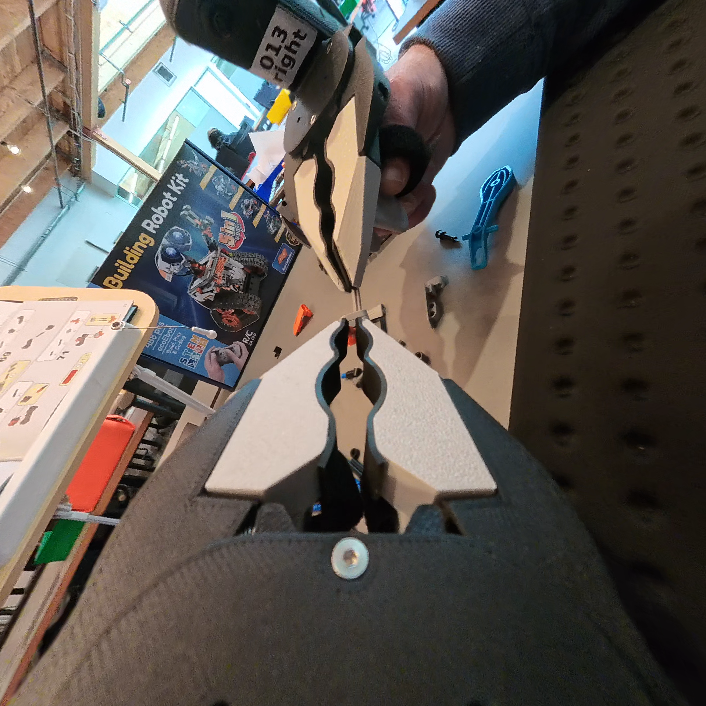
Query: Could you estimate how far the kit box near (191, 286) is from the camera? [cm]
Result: 44.7 centimetres
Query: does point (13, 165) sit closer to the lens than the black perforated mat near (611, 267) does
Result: Nope
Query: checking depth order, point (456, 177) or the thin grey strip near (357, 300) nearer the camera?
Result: The thin grey strip near (357, 300)
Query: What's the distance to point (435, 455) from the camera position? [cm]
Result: 7.1 centimetres
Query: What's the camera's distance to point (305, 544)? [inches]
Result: 2.0 inches
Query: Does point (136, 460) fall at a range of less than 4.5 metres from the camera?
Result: Yep
